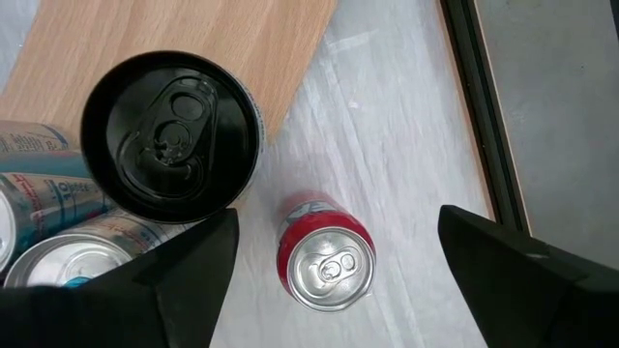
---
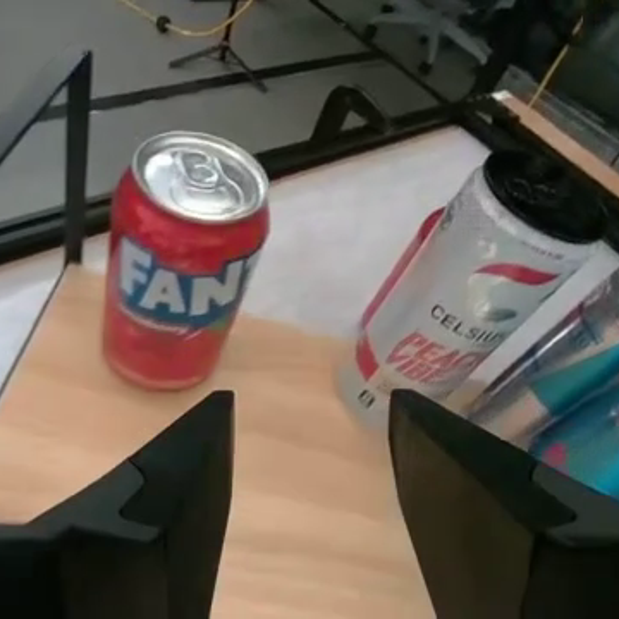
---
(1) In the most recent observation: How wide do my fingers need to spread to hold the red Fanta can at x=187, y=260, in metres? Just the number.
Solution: 0.060
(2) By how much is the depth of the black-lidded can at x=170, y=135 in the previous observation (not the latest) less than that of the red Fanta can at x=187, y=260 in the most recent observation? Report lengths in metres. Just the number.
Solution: 0.111
